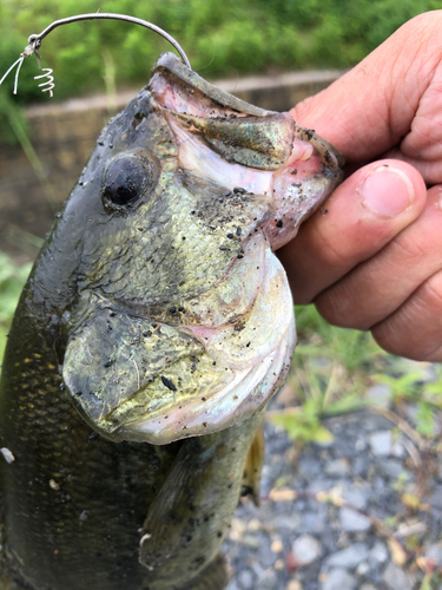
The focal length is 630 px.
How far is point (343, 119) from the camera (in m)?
0.21
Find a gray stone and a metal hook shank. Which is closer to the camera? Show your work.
Gray stone: pixel (349, 556), depth ≈ 33.1 cm
Metal hook shank: pixel (109, 15), depth ≈ 16.4 cm
Depths: 16.4 < 33.1
Answer: metal hook shank
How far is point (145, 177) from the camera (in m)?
0.16
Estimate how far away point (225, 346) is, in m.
0.16
